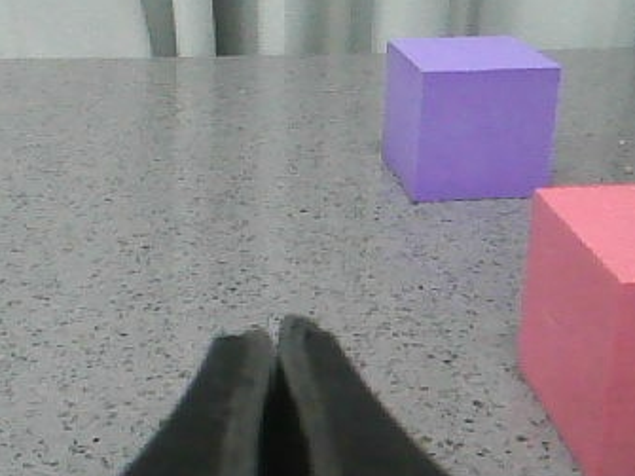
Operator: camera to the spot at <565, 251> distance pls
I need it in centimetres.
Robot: 25.4 cm
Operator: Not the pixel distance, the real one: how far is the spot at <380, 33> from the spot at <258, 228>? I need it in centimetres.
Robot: 32.7 cm
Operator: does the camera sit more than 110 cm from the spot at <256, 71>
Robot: no
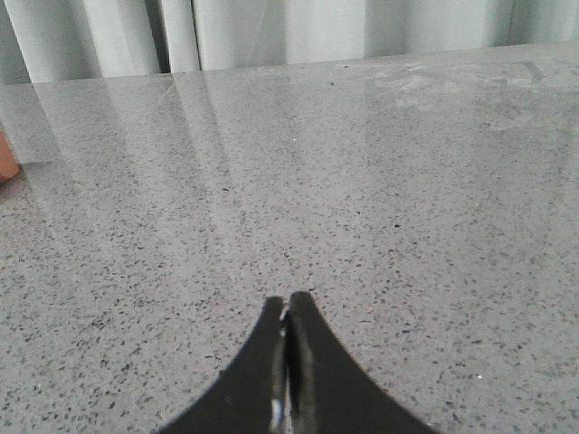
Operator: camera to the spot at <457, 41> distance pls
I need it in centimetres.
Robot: 61.6 cm
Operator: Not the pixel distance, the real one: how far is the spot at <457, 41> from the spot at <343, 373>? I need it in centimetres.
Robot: 63.8 cm
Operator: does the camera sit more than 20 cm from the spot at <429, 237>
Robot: yes
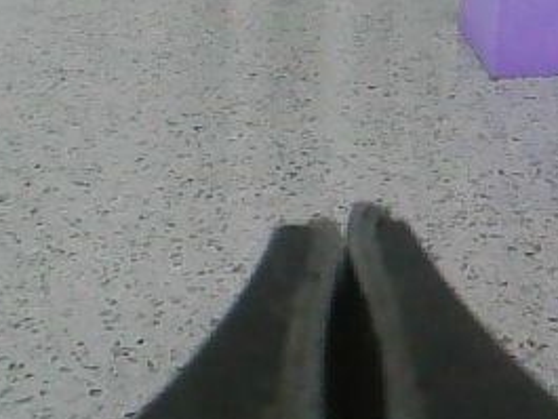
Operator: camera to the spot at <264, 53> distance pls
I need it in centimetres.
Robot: 43.2 cm
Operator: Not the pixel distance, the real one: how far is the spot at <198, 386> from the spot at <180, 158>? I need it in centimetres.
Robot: 26.8 cm
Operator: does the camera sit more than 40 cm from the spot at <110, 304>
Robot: no
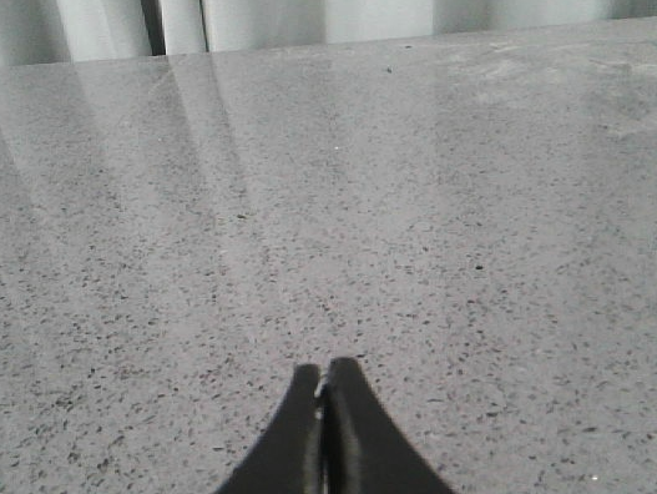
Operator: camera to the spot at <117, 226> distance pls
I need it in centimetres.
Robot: 32.3 cm
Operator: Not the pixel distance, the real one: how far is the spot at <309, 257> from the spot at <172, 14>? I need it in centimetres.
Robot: 43.5 cm
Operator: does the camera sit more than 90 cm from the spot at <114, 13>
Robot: no
